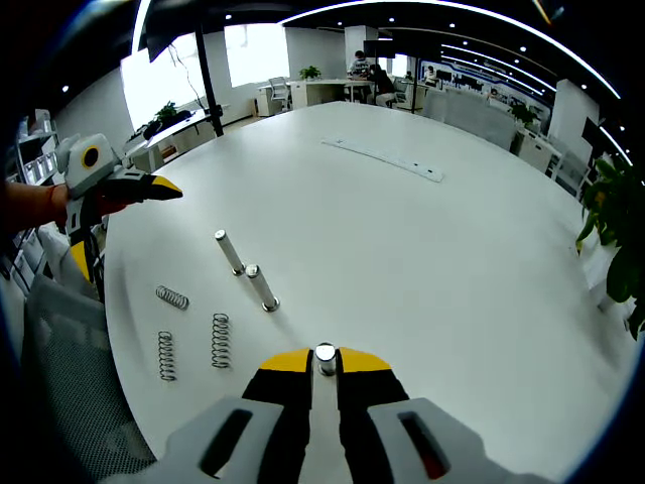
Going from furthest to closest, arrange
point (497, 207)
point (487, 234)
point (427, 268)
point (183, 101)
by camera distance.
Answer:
1. point (183, 101)
2. point (497, 207)
3. point (487, 234)
4. point (427, 268)

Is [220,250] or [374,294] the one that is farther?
[220,250]

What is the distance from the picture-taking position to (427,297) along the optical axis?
195 millimetres

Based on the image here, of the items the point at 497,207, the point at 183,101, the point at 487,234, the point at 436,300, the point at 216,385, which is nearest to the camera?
the point at 216,385

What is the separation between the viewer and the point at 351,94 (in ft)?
9.980

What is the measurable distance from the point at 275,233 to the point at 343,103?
1.007 m

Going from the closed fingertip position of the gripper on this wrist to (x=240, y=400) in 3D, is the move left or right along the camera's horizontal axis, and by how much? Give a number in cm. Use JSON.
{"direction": "left", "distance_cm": 3.3}

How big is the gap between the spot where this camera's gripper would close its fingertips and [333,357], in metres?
0.012

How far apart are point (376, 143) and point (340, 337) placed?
461 mm

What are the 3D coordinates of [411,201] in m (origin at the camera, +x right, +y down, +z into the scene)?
(0.132, -0.076, 0.304)

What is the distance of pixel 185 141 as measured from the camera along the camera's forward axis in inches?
83.18

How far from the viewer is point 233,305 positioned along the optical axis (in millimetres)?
201

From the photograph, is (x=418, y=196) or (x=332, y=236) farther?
(x=418, y=196)

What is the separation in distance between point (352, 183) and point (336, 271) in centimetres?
18.2

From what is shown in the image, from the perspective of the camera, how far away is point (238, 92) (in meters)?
3.422

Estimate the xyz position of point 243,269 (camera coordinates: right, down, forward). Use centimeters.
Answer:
(-9.3, 2.2, 22.8)

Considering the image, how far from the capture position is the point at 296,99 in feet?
10.240

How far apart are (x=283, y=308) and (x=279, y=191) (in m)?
0.210

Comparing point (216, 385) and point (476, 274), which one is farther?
point (476, 274)

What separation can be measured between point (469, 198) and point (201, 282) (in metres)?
0.435

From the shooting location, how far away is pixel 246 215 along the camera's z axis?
0.981ft

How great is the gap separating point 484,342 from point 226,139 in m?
0.821

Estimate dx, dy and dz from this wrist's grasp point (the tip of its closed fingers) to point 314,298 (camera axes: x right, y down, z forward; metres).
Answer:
(-0.015, -0.014, 0.078)

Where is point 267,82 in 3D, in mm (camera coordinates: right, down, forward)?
(-1363, -3925, 3685)

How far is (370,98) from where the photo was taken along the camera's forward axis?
3.146 meters

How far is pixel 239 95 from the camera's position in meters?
3.486

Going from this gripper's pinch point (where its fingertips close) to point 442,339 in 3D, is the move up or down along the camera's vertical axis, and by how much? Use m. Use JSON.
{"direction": "down", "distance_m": 0.021}
